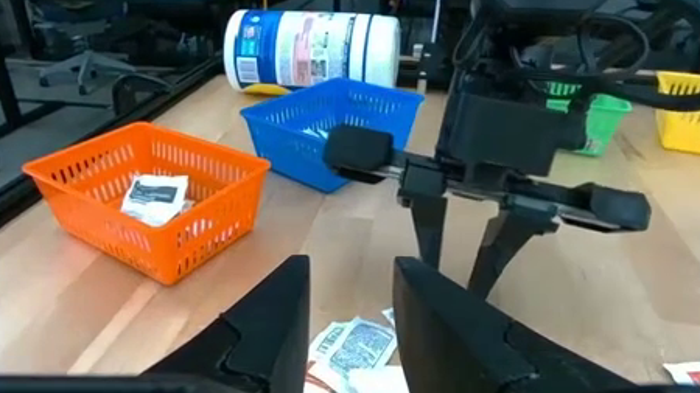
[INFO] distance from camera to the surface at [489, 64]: 11.6 inches
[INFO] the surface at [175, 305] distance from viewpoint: 12.4 inches
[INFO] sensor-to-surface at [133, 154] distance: 16.9 inches
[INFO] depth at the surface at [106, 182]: 16.2 inches
